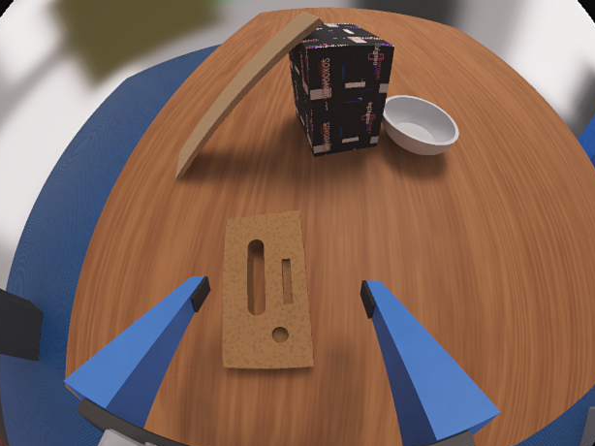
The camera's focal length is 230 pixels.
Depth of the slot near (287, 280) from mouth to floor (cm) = 0.5
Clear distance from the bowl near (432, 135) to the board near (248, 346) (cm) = 11.9
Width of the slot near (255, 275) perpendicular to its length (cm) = 1.3
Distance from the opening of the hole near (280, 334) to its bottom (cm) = 0.7
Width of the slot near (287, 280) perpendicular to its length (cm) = 0.6
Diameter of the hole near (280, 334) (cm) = 1.1
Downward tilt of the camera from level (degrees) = 61
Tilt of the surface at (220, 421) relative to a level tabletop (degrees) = 0
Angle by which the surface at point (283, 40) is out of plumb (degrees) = 53
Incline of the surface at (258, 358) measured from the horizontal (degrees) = 0
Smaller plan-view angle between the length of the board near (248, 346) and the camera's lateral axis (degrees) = 86
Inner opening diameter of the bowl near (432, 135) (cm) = 8.0
